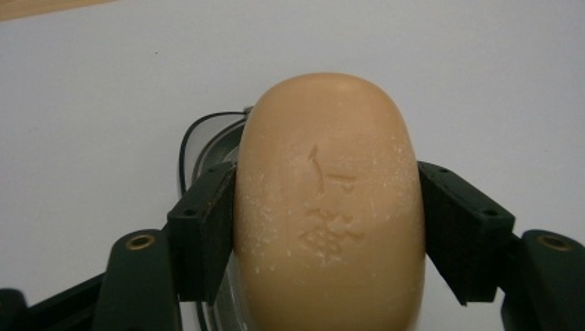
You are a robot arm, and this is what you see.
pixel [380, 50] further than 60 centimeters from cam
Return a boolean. False
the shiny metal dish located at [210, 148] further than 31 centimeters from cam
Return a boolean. False
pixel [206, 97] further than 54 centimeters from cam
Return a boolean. False
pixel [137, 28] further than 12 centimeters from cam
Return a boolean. True
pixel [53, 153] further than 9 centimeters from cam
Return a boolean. True
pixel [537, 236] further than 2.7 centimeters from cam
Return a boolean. True
